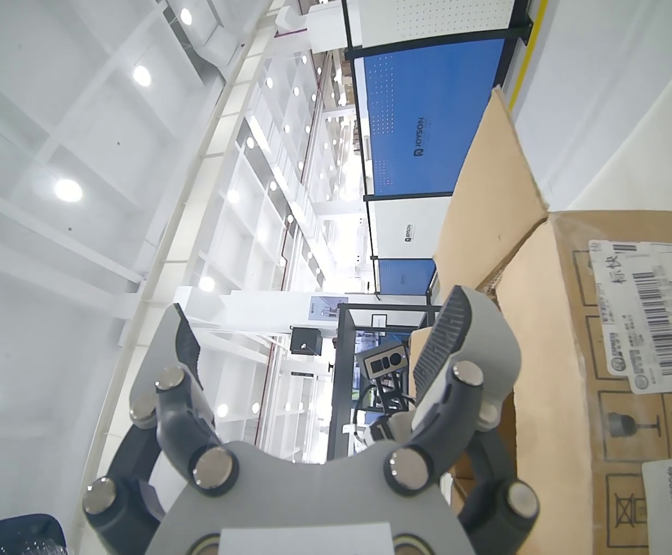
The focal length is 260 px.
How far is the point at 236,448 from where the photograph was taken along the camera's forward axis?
0.205 ft

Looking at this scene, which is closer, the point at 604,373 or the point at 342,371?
the point at 604,373

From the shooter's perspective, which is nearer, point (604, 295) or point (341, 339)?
point (604, 295)

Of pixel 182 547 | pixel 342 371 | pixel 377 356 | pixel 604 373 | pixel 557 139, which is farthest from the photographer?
pixel 557 139

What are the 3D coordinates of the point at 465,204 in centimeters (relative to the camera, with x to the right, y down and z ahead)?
(14.1, -7.7, 29.2)

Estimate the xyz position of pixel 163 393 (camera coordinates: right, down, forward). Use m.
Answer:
(-0.049, 0.033, 0.071)

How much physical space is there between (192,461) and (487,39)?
254.2 cm

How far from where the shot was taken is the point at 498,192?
208 mm

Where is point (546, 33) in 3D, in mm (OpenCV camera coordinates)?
(1210, -1394, 1386)

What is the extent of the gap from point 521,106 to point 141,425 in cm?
249.6

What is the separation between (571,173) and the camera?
1.313 metres

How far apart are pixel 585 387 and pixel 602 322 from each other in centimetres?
3.3

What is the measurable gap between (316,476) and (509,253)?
210 mm

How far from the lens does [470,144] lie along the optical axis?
8.026ft

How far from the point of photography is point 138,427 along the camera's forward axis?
0.070m

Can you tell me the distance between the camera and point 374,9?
158.5 cm

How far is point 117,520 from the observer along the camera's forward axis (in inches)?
2.13

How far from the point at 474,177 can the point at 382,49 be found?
2.151 m

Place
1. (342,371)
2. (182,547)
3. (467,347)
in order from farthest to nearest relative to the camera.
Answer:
(342,371) > (467,347) > (182,547)

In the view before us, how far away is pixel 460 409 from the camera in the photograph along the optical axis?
65mm

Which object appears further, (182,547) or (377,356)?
(377,356)

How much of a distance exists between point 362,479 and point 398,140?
277.2 cm

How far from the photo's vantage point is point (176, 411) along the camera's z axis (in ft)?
0.219
